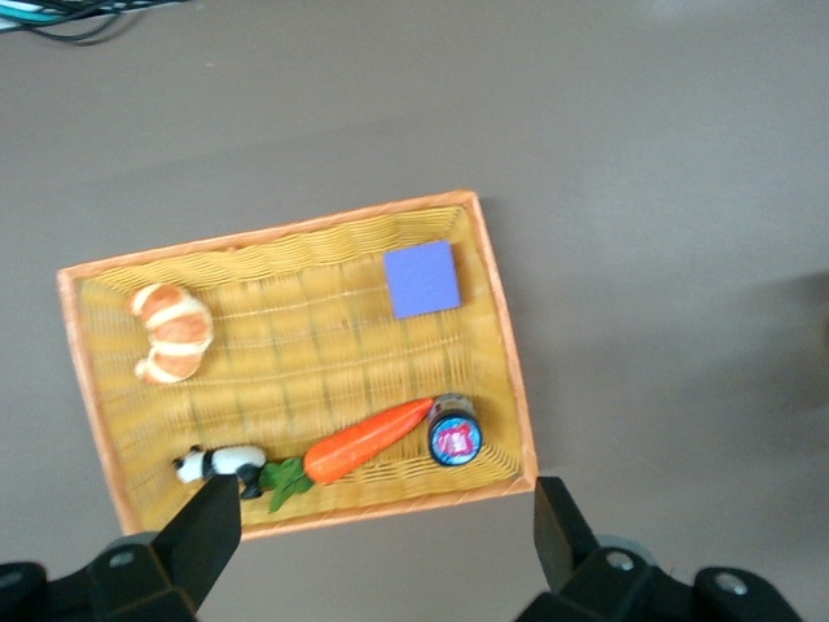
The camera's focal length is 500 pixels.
### Please state the horizontal and vertical adjustment that aligns the gripper's axis with the yellow tray basket @ (x=509, y=351). (Unit: cm) Count right and down as positive.
[9.2, -0.5]

